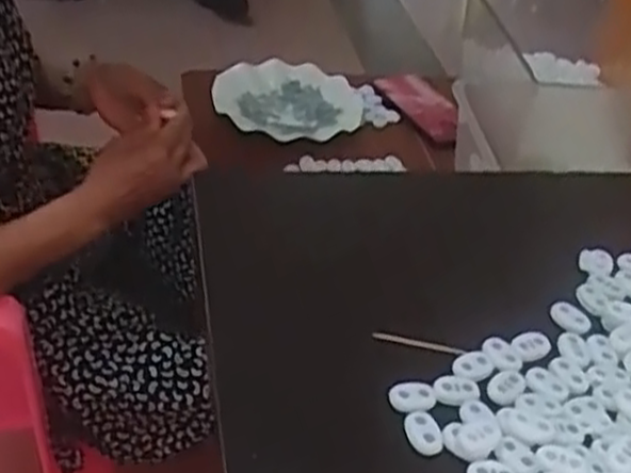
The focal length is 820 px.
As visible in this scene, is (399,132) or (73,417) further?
(399,132)

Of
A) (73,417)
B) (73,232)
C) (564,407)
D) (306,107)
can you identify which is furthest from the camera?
(306,107)

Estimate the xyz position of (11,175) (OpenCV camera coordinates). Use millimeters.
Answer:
(-337, -68, 903)

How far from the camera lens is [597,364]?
43.3cm

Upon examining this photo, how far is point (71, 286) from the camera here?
0.906 m

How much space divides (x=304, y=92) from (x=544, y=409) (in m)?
0.766

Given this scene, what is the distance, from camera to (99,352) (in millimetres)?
869

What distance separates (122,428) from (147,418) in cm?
3.4

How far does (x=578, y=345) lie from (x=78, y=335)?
0.587m

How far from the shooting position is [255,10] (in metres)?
2.601

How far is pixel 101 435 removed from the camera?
0.896 metres

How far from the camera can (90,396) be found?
2.847 feet

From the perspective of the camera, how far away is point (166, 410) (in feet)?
2.889

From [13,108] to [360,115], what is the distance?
1.432 ft

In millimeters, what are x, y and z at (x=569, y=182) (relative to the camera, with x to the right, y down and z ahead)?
(187, -40, 612)

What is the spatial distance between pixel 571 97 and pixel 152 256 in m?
0.602

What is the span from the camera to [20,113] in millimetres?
855

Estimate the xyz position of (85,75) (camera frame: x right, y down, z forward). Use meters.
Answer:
(-0.268, -0.188, 0.953)

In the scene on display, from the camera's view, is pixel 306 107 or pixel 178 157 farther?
pixel 306 107

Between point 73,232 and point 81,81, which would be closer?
point 73,232

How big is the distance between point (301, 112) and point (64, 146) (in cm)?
35.4

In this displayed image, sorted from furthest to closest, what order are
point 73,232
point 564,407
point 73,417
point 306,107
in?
point 306,107
point 73,417
point 73,232
point 564,407

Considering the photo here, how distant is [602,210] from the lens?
2.044 feet
